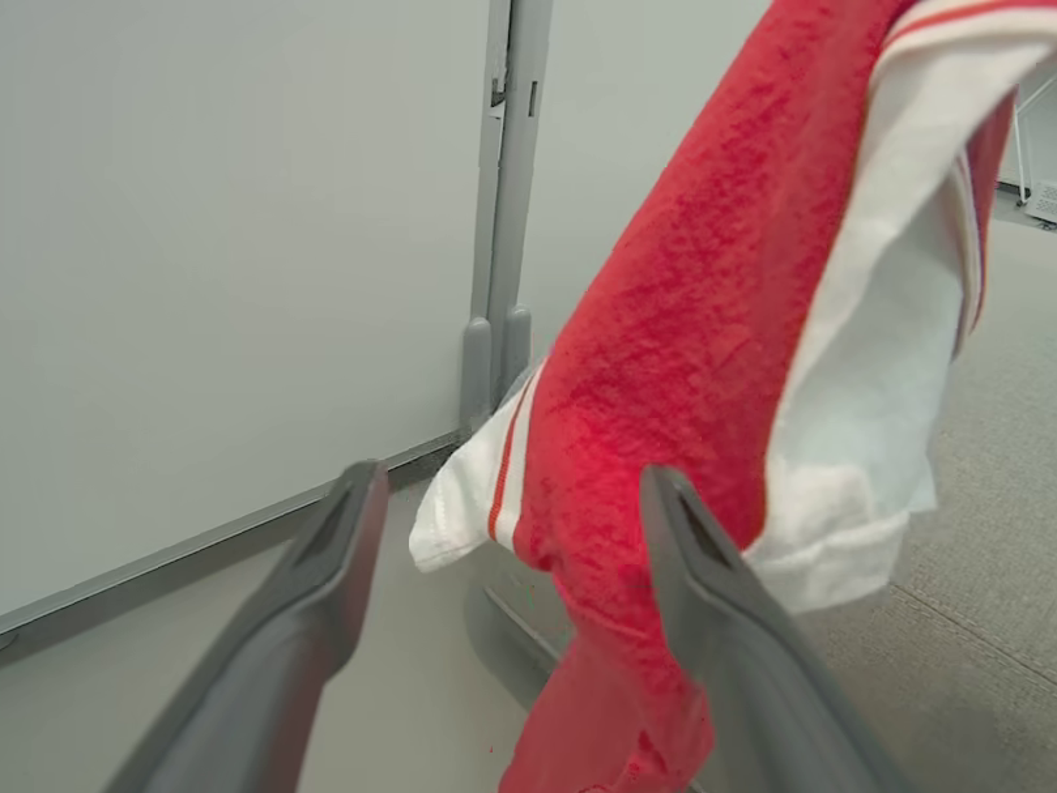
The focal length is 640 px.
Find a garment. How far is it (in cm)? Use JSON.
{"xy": [780, 308], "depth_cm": 14.0}
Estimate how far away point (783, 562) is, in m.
0.140
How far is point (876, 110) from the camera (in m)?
0.124
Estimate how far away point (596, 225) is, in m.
0.874
